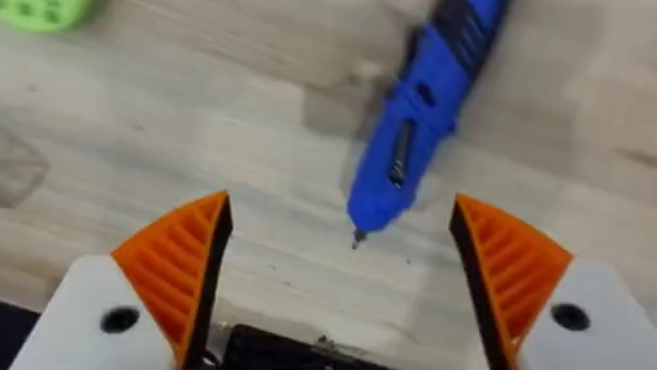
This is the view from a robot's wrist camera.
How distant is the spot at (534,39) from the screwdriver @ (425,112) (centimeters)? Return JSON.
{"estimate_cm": 9.4}
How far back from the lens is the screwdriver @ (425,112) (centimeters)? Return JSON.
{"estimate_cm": 30.9}
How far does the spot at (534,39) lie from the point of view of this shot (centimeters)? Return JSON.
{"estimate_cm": 32.3}
